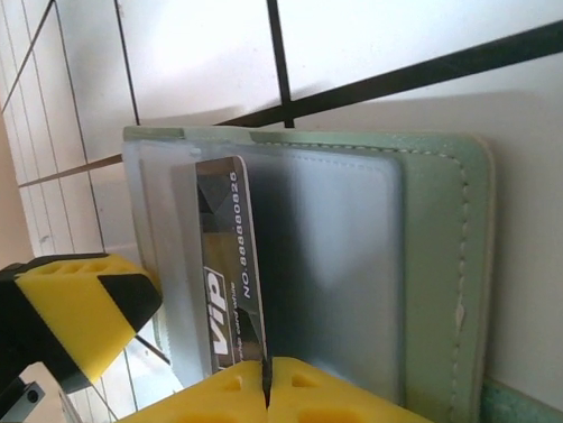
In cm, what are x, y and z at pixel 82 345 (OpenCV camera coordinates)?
(-8.5, 5.7, 18.3)

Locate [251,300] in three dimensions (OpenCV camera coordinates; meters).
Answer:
(-0.007, 0.020, 0.098)

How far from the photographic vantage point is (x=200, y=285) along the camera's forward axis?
0.140m

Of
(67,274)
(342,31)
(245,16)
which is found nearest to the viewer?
(342,31)

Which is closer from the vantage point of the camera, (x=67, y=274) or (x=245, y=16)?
(x=245, y=16)

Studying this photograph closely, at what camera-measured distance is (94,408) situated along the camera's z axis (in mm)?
429

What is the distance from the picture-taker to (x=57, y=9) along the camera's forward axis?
0.820 feet

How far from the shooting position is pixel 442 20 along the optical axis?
0.231ft

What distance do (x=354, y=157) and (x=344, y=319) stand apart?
0.110 ft

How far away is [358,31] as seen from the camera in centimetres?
8.4

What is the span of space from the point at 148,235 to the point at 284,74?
10.0cm

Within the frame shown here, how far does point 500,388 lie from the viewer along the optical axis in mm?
73

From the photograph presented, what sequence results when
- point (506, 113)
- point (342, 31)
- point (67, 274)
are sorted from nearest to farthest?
point (506, 113) → point (342, 31) → point (67, 274)

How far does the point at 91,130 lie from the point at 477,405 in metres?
0.230

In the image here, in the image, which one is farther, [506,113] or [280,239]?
[280,239]

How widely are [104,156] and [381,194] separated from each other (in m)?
0.191

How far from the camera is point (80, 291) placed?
0.175 meters

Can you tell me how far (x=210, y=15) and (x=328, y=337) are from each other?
0.091m

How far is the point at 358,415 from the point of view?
0.070 metres

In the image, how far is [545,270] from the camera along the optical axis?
0.213 ft

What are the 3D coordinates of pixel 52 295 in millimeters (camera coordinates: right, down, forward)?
(-94, 35, 175)

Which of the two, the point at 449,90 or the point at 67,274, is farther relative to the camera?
the point at 67,274
